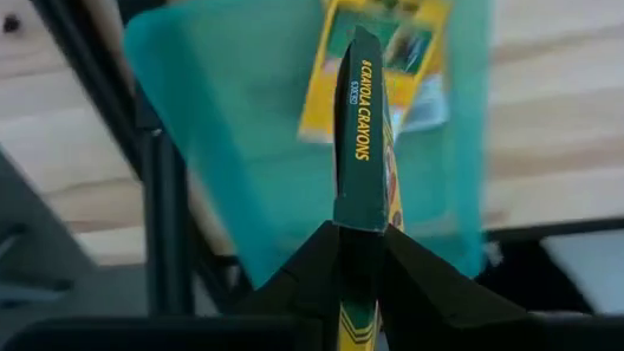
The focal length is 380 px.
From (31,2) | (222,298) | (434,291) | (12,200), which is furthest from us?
(12,200)

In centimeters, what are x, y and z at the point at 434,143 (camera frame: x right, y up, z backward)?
(9.9, 2.6, -30.6)

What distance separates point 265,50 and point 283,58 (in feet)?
0.044

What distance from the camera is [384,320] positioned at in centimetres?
9.0

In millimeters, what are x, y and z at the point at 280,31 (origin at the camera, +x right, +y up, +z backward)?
(-21, 96, -254)

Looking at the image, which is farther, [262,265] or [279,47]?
[262,265]

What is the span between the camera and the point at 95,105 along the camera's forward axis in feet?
0.897

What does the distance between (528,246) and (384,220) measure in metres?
0.359

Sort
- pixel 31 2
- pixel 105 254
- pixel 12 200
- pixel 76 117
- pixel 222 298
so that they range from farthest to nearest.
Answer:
pixel 12 200 > pixel 105 254 > pixel 222 298 > pixel 76 117 > pixel 31 2

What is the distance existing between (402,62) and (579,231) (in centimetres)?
26.8

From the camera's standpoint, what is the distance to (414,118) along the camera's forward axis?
0.281m

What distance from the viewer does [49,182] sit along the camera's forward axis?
35.3 cm

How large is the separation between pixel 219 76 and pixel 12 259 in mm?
1767

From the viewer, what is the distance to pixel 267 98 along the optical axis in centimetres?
28.6

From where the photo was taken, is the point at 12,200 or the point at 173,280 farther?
the point at 12,200

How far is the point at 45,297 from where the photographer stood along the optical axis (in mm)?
1716

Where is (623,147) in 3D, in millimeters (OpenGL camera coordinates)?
(252, 23, -300)

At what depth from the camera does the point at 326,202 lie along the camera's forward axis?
35.1 cm

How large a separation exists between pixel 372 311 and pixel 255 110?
0.226 metres

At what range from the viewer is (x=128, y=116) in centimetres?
28.3

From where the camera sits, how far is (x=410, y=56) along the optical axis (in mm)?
240
